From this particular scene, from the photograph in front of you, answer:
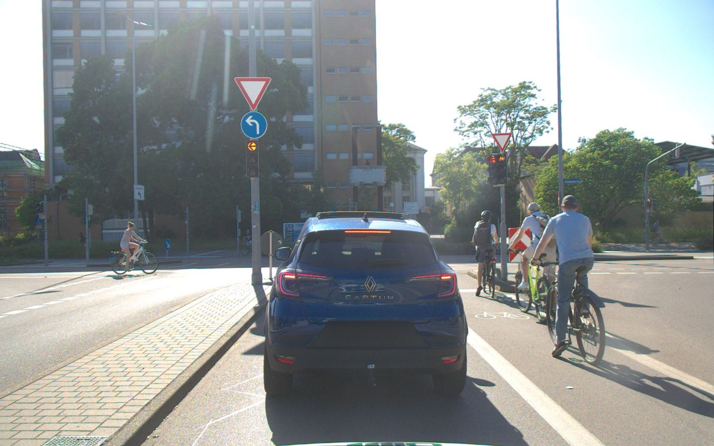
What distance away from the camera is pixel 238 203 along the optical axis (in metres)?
52.6

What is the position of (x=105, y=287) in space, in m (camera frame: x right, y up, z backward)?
(-6.84, -1.71, -15.94)

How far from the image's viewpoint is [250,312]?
31.2 ft

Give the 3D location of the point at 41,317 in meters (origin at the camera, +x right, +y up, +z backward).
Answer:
(-5.55, -1.62, -10.38)

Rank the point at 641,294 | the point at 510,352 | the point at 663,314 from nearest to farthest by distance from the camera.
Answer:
the point at 510,352
the point at 663,314
the point at 641,294

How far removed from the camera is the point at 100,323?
366 inches

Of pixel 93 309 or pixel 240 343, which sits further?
pixel 93 309

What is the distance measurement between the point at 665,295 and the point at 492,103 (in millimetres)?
59110

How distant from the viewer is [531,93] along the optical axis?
68205 millimetres

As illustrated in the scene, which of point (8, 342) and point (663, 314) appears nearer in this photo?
point (8, 342)

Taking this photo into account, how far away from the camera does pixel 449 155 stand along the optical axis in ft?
257

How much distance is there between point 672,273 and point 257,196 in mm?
42203

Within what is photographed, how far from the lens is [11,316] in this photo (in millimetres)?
10537

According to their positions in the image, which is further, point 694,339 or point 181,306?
point 181,306

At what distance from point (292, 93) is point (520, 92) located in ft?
84.8

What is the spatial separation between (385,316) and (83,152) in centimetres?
5125

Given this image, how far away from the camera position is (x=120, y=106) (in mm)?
49653

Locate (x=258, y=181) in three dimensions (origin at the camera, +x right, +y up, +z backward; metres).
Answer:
(-9.13, 3.15, -52.37)

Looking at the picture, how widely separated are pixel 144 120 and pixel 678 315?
47590 millimetres

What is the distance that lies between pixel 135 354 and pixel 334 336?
273 cm

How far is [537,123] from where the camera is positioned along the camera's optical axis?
2603 inches

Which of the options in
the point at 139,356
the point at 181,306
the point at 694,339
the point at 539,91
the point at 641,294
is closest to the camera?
the point at 139,356

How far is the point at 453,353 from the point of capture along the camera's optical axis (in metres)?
4.92
